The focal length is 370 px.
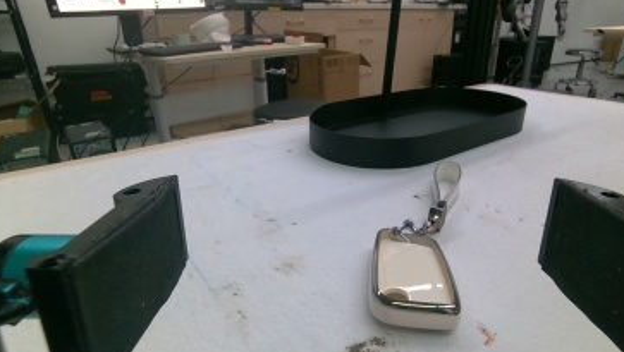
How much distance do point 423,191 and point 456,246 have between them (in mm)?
80

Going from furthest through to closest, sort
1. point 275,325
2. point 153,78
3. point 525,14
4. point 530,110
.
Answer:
point 525,14 → point 153,78 → point 530,110 → point 275,325

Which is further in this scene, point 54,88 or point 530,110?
point 54,88

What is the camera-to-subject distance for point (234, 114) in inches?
81.06

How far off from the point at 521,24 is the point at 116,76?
3032mm

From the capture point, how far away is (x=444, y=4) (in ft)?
9.477

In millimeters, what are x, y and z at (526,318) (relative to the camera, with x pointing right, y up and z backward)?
(103, -68, -174)

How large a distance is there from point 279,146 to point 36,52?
2909mm

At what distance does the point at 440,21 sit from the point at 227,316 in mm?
3224

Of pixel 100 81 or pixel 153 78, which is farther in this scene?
pixel 100 81

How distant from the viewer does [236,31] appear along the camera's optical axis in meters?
2.278

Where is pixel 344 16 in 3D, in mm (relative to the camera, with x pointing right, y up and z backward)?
(234, 1139, -2633)

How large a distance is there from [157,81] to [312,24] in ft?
4.222

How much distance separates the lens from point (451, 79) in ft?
9.333

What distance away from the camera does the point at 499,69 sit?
119.98 inches

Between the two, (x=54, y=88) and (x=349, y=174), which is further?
(x=54, y=88)

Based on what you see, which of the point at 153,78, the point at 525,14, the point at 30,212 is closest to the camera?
the point at 30,212

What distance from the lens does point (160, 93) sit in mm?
1726

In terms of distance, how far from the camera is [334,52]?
222.4 cm

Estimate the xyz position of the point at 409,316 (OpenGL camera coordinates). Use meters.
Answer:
(0.044, -0.064, -0.167)

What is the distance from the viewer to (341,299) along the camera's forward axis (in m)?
0.192

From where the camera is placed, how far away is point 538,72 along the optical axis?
10.215 ft

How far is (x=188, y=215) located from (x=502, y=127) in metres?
0.345
